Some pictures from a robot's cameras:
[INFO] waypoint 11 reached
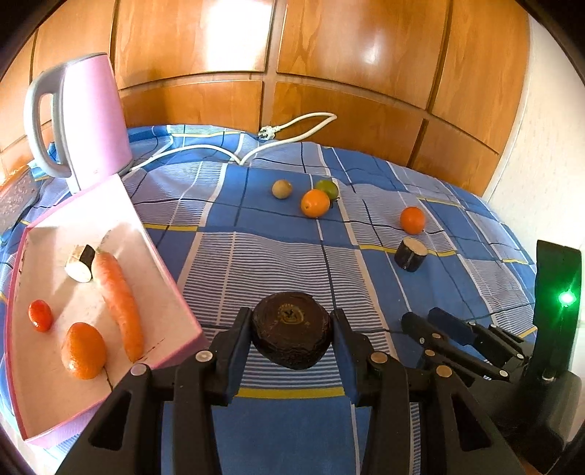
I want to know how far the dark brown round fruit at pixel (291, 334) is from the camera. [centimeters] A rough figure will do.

10 cm

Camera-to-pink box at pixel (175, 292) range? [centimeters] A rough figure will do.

13 cm

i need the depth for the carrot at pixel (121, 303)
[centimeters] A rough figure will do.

13 cm

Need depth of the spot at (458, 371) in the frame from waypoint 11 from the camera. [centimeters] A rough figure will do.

9 cm

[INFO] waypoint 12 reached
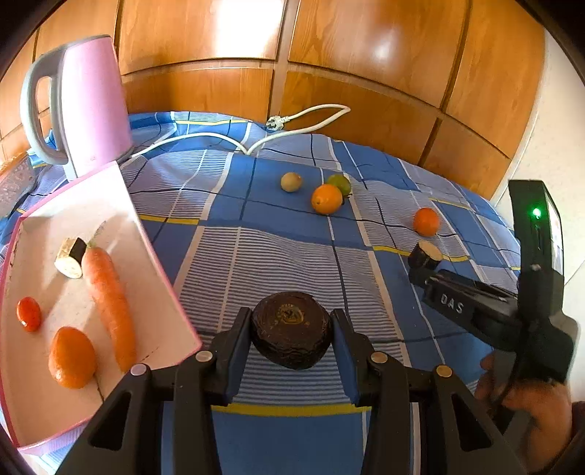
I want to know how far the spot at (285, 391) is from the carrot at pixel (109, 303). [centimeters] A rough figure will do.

13 cm

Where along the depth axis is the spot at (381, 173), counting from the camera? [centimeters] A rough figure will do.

36 cm

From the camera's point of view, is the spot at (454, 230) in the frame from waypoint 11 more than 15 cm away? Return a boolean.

true

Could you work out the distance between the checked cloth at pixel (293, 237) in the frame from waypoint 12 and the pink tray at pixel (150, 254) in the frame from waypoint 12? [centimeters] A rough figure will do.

13 cm

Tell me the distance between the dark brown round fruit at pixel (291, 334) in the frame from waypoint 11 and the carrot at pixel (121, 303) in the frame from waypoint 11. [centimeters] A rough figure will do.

12 cm

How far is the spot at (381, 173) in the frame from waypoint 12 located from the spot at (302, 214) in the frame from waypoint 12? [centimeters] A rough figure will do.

21 cm

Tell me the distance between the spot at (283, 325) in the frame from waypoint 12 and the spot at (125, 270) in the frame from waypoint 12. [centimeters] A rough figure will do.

14 cm

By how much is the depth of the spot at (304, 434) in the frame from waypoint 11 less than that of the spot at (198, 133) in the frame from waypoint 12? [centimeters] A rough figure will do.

27 cm

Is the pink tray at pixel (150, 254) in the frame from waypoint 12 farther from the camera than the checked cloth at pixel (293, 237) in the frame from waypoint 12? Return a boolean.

false

